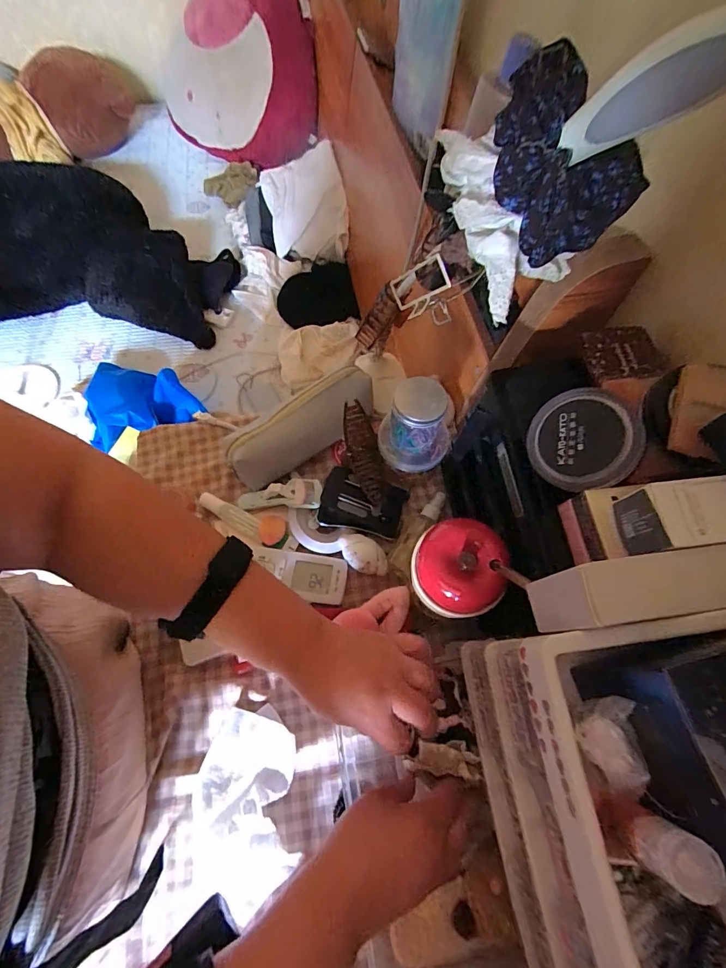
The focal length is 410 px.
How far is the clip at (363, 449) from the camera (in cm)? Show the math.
Edges: (356, 400), (378, 512)
True size ≈ 13.7 cm
Size in pixels = √((378 - 356)² + (512 - 400)²) = 114 px
Depth = focal length × true size / size in pixels = 410 × 13.7 / 114 = 49.3 cm
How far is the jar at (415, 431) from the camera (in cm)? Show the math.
Edges: (416, 376), (416, 473)
True size ≈ 10.7 cm
Size in pixels = 473 - 376 = 97 px
Depth = focal length × true size / size in pixels = 410 × 10.7 / 97 = 45.2 cm
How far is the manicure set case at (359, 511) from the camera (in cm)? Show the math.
Edges: (320, 494), (402, 516)
True size ≈ 10.1 cm
Size in pixels = √((402 - 320)² + (516 - 494)²) = 85 px
Depth = focal length × true size / size in pixels = 410 × 10.1 / 85 = 48.7 cm
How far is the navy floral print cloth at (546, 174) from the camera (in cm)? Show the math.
Edges: (510, 78), (606, 230)
True size ≈ 11.6 cm
Size in pixels = √((606 - 510)² + (230 - 78)²) = 180 px
Depth = focal length × true size / size in pixels = 410 × 11.6 / 180 = 26.4 cm
